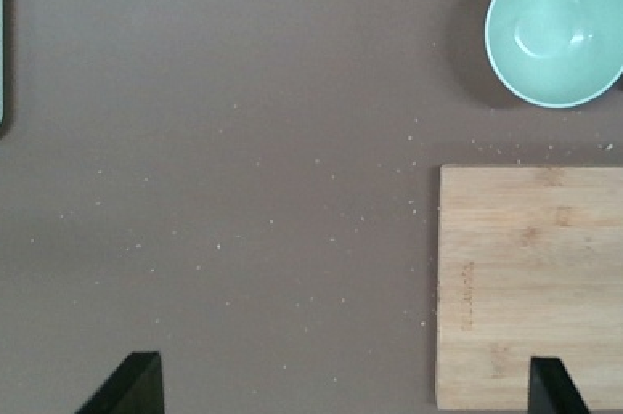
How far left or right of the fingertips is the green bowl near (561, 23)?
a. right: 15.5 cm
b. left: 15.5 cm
a

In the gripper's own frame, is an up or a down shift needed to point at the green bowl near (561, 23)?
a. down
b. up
b

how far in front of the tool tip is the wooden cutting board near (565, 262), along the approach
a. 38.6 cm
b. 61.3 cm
a

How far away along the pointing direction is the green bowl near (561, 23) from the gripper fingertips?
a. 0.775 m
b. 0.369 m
b

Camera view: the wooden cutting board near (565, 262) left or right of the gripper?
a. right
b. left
a

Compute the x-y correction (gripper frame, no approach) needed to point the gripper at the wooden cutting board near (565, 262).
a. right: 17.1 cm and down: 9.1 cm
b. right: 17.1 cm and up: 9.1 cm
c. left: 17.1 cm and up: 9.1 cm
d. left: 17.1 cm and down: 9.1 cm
a

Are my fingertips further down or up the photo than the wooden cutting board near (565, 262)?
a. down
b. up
a

